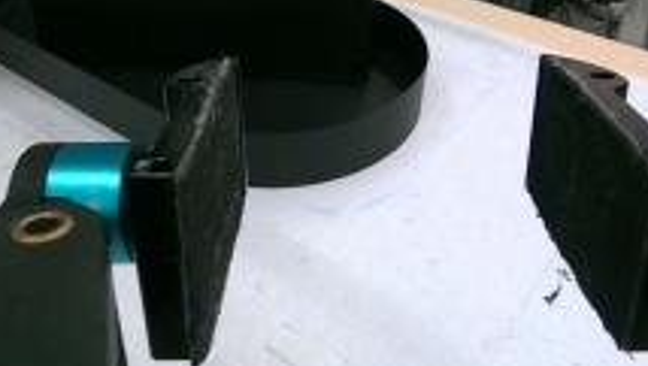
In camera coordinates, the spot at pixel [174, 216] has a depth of 0.08 meters.
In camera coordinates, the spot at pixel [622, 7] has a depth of 1.83 meters.
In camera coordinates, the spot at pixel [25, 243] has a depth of 0.07 meters.
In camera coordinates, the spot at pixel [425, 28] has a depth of 0.41 meters.
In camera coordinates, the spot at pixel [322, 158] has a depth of 0.28 meters.
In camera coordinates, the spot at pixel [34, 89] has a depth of 0.35 meters.
